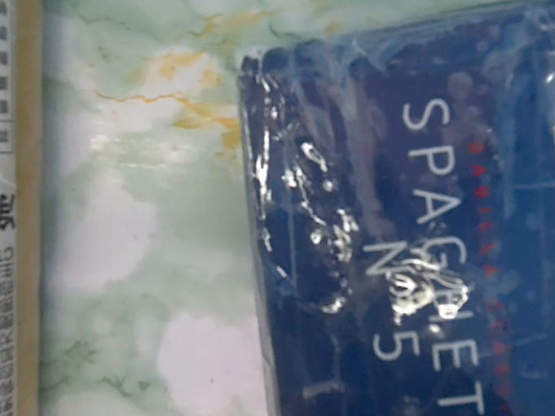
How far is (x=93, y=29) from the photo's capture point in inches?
5.72

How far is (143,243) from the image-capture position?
0.151 m

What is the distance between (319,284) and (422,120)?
0.035 meters

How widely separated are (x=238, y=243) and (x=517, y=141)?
0.074 meters

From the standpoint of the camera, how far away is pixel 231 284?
148 millimetres

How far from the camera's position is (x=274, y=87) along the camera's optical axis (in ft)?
0.349

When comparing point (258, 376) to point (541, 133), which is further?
point (258, 376)

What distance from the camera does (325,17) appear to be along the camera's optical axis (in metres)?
0.135

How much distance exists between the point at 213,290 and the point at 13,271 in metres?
0.050

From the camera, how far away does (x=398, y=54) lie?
103 mm

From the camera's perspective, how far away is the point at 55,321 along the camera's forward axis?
0.518 feet

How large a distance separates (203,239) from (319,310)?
50 mm

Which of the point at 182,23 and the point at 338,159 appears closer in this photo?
the point at 338,159

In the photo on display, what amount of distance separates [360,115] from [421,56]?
1.6 cm

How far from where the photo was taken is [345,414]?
0.109 metres

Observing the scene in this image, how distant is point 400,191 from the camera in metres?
0.103

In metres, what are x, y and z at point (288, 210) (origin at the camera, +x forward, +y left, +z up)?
(0.108, -0.003, 0.000)

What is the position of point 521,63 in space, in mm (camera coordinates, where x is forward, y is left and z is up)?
(100, -46, 25)

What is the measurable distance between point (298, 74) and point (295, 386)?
58mm

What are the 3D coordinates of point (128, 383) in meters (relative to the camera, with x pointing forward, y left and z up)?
(0.156, 0.041, -0.045)

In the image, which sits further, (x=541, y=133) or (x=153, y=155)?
(x=153, y=155)
